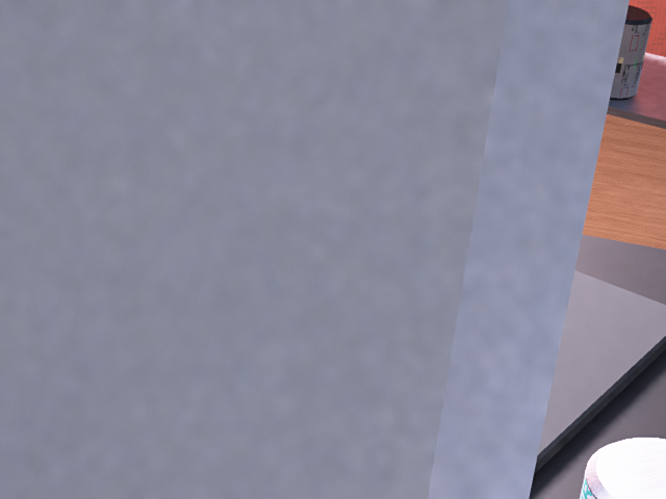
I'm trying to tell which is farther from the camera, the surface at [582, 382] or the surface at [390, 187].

The surface at [582, 382]

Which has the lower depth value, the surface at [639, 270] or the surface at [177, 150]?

The surface at [177, 150]

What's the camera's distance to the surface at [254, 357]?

29.9 cm

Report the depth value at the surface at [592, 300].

103.1 cm

